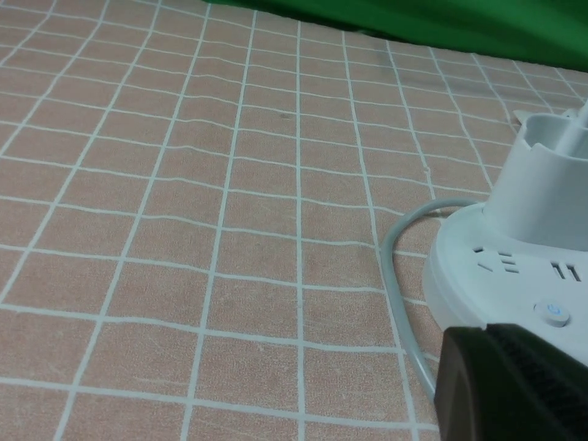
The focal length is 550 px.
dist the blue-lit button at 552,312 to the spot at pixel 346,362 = 101 mm
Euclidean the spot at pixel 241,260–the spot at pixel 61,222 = 108 mm
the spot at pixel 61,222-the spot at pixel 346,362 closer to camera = The spot at pixel 346,362
